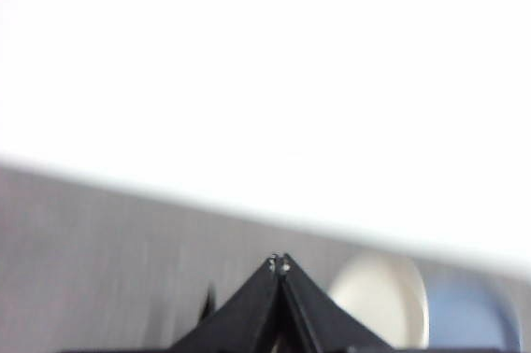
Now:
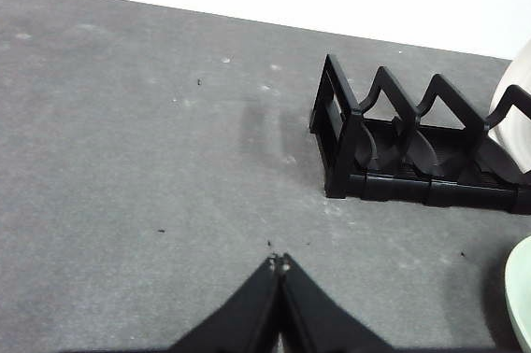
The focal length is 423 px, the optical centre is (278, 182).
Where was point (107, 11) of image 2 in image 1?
[50, 190]
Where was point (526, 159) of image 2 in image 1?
hidden
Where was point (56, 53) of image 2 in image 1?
[6, 250]
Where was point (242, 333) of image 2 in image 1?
on the gripper
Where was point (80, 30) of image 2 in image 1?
[26, 217]
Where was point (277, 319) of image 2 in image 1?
on the gripper
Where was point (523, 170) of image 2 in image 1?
out of view
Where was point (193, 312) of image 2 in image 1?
out of view
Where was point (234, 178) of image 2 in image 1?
out of view
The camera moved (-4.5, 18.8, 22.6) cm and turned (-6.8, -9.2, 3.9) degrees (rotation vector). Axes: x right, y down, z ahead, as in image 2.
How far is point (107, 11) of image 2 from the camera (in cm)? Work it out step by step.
Match in image 1: (50, 190)
Lens distortion: small
Corrected for the turn = (50, 190) rotated by (6.8, 9.2, -3.9) degrees = (130, 153)
Disparity in y = 153 - 11 = 142 px
Pixels from centre = 153 - 182 = -29 px
Depth = (focal length · move down - pixels from centre · move ahead) / disparity = (423 · 18.8 - (-29) · 22.6) / 142 = (7952.4 - (-655.4)) / 142 = 8607.8 / 142 = 60.6 cm
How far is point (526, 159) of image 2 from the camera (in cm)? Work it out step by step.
Match in image 1: hidden, so can't triangulate
Depth by eye ≈ 41.5 cm
